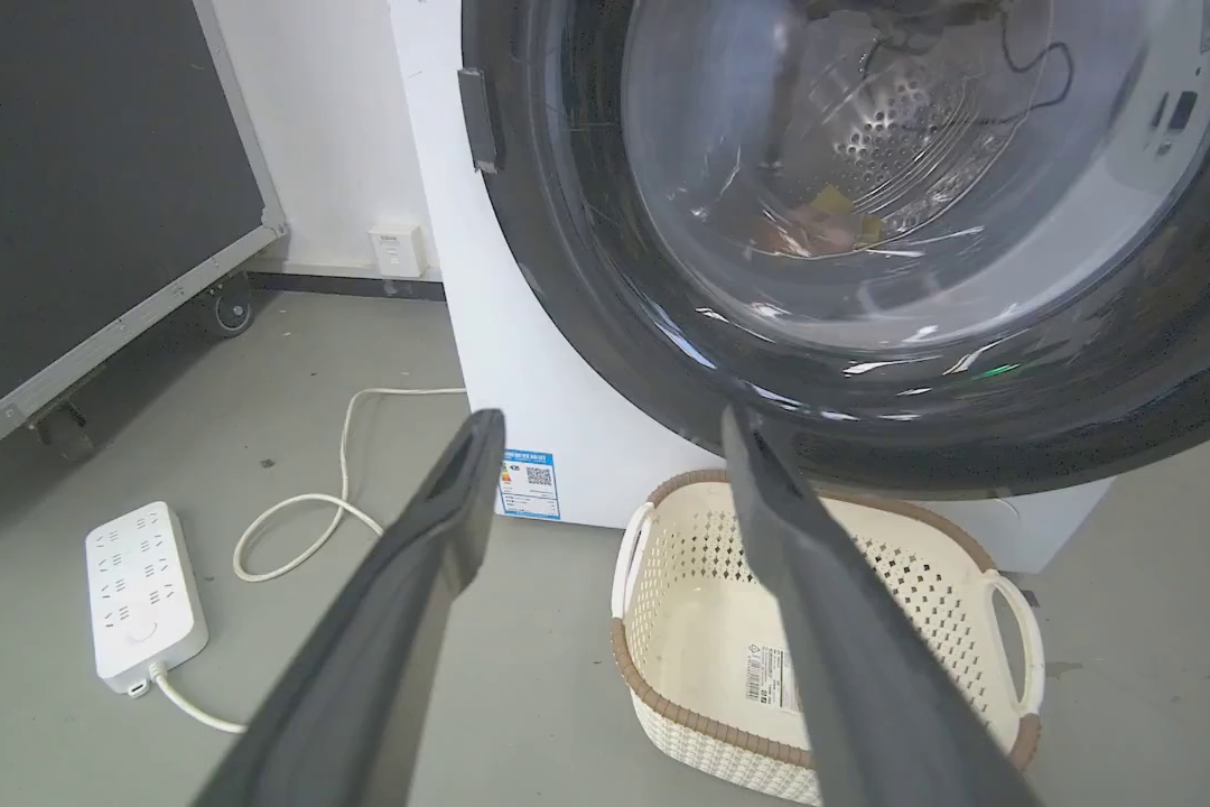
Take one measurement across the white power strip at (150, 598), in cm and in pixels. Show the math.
Actual span ≈ 11.2 cm
Endpoints: (91, 613), (195, 587)
Apparent span = √((195 - 91)² + (613 - 587)²) = 107 px
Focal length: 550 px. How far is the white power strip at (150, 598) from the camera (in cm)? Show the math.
Depth = focal length × actual span / apparent span = 550 × 11.2 / 107 = 57.6 cm
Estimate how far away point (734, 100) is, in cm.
37.9
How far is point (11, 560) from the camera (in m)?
0.66
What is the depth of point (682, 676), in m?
0.53
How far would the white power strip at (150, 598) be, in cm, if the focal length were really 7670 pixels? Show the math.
Depth = focal length × actual span / apparent span = 7670 × 11.2 / 107 = 802.8 cm
